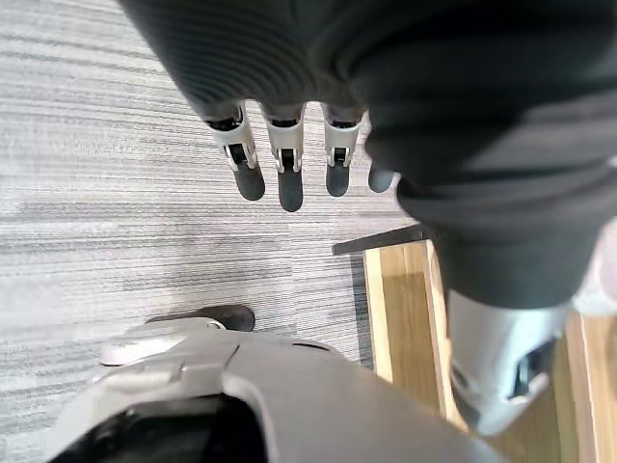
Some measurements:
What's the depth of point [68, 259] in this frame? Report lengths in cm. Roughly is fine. 45 cm from the camera.
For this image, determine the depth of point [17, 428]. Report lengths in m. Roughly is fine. Looks like 0.40 m.
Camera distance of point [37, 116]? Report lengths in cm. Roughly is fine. That's 45 cm.
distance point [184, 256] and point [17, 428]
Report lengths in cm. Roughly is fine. It comes to 33 cm.
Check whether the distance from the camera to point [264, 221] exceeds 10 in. yes
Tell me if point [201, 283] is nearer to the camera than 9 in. no
